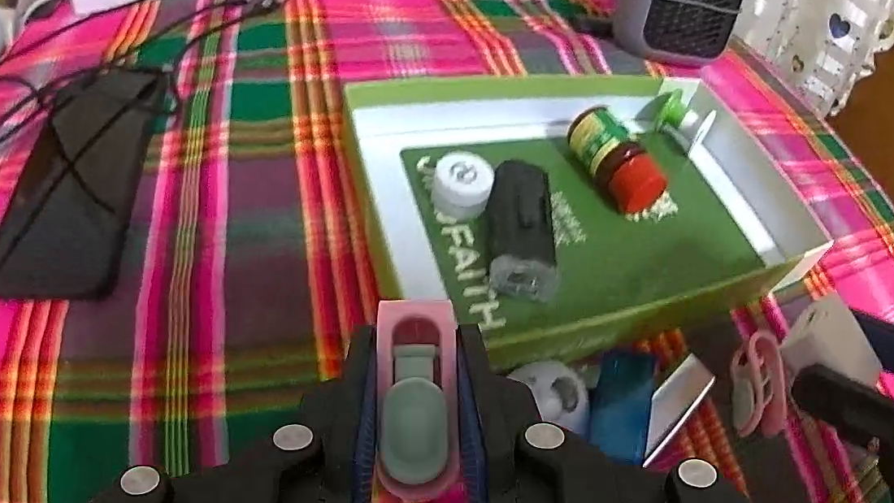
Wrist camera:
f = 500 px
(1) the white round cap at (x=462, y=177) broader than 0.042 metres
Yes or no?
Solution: no
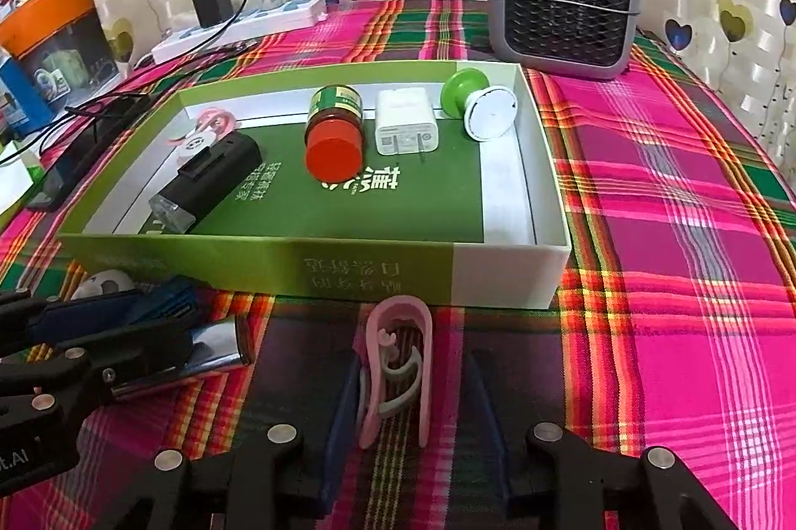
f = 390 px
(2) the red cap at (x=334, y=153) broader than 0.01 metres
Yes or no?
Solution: yes
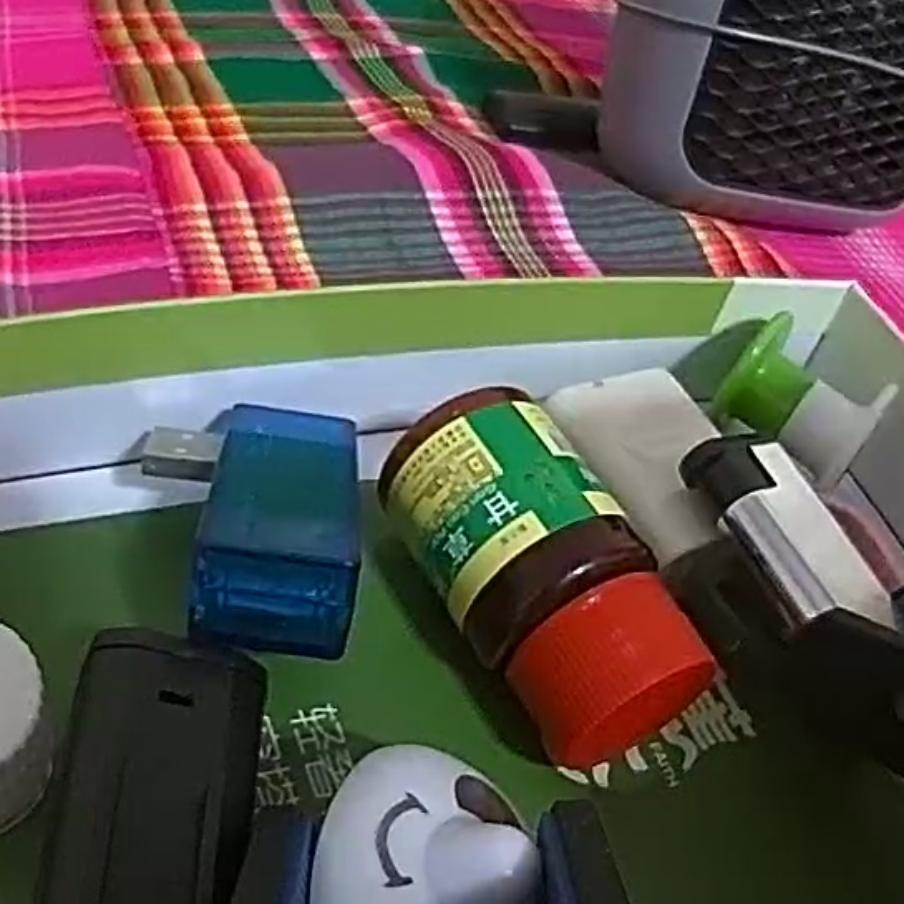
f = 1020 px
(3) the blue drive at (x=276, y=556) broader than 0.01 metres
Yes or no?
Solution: yes
